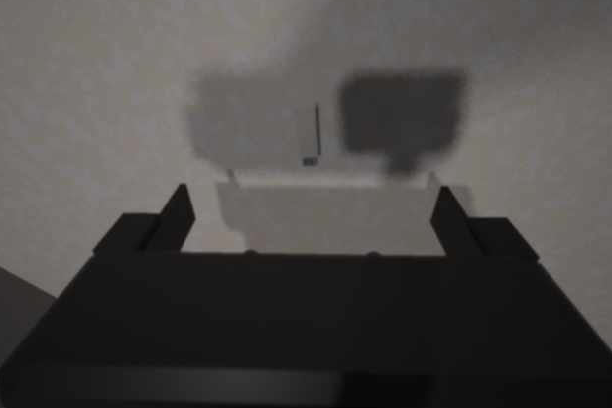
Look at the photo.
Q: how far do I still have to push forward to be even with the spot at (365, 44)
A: 4.4cm from the fingertips.
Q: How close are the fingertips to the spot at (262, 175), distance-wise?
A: I'd put it at 5.4cm.
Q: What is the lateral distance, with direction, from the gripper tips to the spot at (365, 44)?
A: 2.4cm right to line up with the spot at (365, 44).
